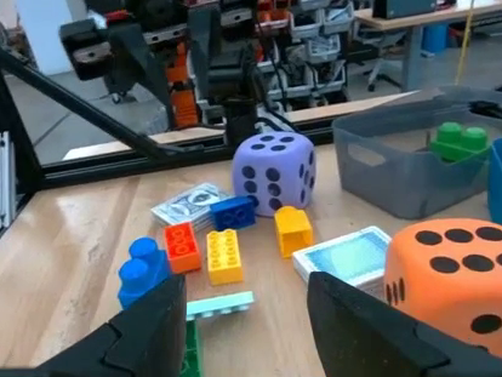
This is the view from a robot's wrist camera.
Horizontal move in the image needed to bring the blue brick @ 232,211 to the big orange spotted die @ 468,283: right.
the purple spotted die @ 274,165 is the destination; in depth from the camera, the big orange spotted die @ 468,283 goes farther
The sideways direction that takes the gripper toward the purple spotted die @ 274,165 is right.
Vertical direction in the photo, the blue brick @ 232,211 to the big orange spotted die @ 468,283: down.
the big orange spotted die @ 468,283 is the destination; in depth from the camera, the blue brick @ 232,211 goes closer
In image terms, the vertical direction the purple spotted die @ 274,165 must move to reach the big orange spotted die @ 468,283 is down.
